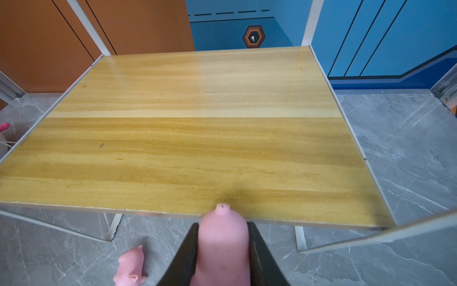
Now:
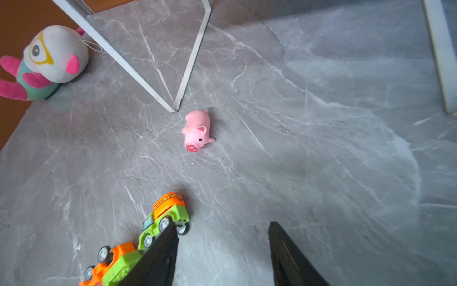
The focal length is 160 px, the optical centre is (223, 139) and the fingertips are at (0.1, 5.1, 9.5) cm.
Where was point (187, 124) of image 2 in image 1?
[119, 269]
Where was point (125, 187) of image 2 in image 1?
out of view
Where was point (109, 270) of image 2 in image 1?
out of view
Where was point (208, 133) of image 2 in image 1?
[140, 276]
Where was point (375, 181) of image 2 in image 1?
out of view
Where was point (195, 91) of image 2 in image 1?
[132, 216]
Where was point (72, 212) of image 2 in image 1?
out of view
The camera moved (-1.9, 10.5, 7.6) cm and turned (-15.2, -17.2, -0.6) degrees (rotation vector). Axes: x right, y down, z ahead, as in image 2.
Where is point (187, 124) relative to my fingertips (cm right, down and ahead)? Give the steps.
In image 1: (119, 269)
Lens distortion: small, but non-square pixels can throw off triangulation
Estimated depth ≈ 18.3 cm
Right of the camera = (x − centre x) × depth / focal length = (187 − 223) × 18.3 / 160 = -4.1 cm
Down from the camera = (y − centre y) × depth / focal length = (124 − 139) × 18.3 / 160 = -1.7 cm
From the fingertips = (right, down, depth) − fingertips = (-4.1, -1.7, 18.3) − (0.1, 5.1, 9.5) = (-4.2, -6.8, 8.8) cm
Is that point where the fingertips would close? no
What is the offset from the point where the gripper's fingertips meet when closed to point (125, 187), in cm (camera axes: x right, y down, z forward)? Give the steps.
In image 1: out of view, so can't triangulate
Estimated depth ≈ 21.8 cm
Right of the camera ≈ -13.4 cm
Down from the camera ≈ 6.1 cm
From the fingertips = (right, down, depth) − fingertips = (-13.4, 6.1, 21.8) − (0.1, 5.1, 9.5) = (-13.5, 1.0, 12.3) cm
Is that point where the fingertips would close? no
